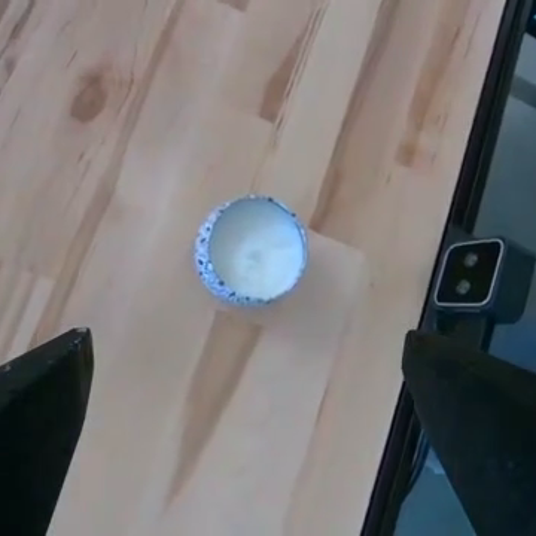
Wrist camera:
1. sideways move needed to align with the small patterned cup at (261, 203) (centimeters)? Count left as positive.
-2.3
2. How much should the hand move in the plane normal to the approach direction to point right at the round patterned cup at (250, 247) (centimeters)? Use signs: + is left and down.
(-1.7, 2.6)
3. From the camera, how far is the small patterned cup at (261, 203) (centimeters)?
27.6
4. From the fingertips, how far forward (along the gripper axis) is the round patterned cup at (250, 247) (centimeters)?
17.0
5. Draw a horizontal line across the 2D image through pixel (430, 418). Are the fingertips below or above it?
above
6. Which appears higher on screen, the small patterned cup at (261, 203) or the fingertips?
the small patterned cup at (261, 203)
